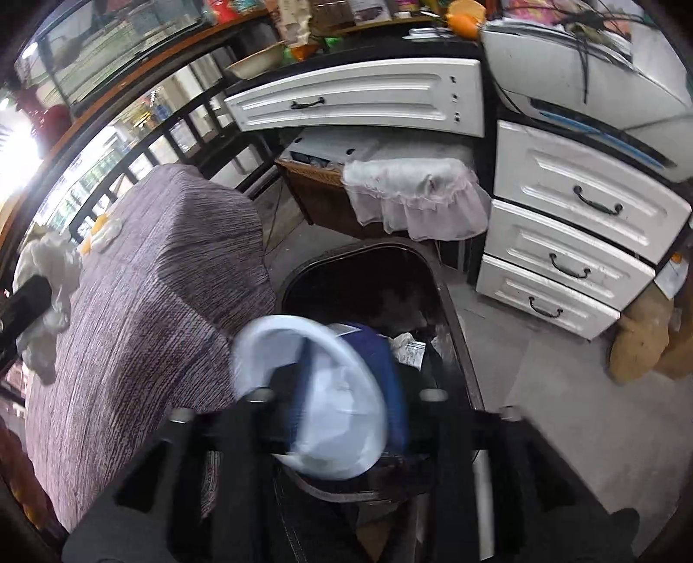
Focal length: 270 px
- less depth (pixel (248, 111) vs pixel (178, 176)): pixel (178, 176)
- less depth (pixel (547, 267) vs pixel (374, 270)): pixel (374, 270)
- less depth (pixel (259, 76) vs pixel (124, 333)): pixel (124, 333)
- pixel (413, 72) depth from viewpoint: 34.1 cm
